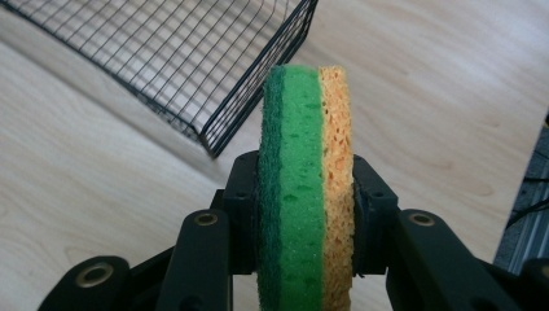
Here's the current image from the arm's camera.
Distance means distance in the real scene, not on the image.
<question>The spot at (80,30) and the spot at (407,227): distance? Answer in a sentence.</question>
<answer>It comes to 29.7 cm.</answer>
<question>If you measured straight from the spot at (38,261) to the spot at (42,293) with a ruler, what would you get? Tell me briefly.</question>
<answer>Just about 2.3 cm.</answer>
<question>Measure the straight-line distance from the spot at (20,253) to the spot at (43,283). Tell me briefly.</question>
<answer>Somewhere around 2.8 cm.</answer>
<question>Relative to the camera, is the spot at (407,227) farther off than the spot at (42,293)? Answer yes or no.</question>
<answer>No.</answer>
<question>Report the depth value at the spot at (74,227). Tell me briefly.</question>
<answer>Approximately 21.2 cm.</answer>
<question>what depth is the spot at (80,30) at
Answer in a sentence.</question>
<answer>Its depth is about 24.5 cm.</answer>
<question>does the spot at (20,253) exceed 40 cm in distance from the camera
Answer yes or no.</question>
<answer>No.</answer>
